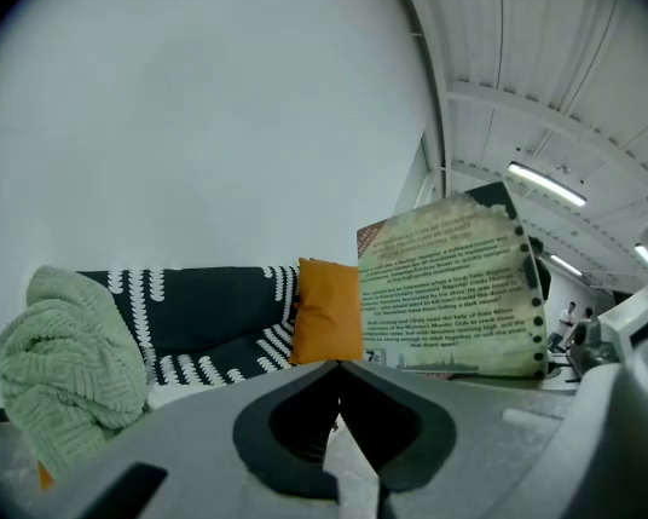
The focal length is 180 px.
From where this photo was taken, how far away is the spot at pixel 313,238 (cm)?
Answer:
111.3 cm
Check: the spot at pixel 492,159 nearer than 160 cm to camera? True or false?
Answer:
false
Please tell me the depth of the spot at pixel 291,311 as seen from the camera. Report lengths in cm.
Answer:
100.9 cm
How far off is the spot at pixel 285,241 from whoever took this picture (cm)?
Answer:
95.6 cm
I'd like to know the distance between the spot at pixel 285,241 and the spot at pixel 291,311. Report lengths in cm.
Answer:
39.5 cm
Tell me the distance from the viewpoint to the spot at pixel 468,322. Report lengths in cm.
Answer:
11.8 cm
